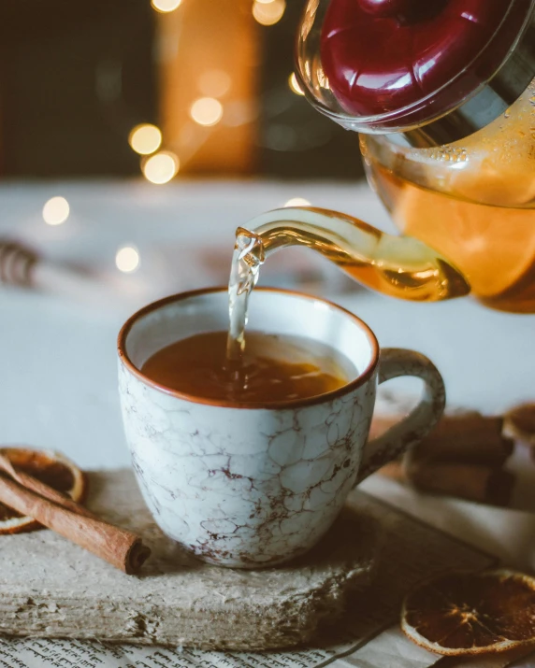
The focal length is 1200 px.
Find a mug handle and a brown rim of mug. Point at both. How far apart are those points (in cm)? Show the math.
Mug handle: at (416, 416), depth ≈ 43.7 cm
Brown rim of mug: at (246, 405), depth ≈ 37.5 cm
Difference across the image ≈ 6.1 cm
Depth difference = 43.7 - 37.5 = 6.2 cm
Total distance = sqrt(difference across the image^2 + depth difference^2) = sqrt(6.1^2 + 6.2^2) = 8.7 cm
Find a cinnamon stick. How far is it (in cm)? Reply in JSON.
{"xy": [459, 440], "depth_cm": 48.4}
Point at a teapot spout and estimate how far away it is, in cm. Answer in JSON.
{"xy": [360, 251], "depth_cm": 43.7}
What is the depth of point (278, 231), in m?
0.417
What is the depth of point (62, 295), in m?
0.628
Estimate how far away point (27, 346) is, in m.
0.582
